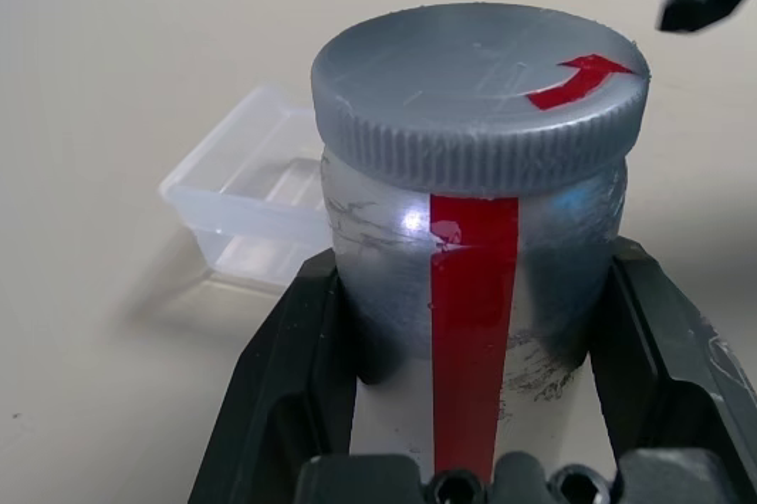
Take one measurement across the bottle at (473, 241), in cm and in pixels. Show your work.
Real size ≈ 4.5 cm
Opposite edges: (334, 241), (612, 241)
Apparent size = 612 - 334 = 278 px
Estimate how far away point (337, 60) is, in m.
0.084
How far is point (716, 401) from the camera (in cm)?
7.2
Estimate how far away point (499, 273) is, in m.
0.079
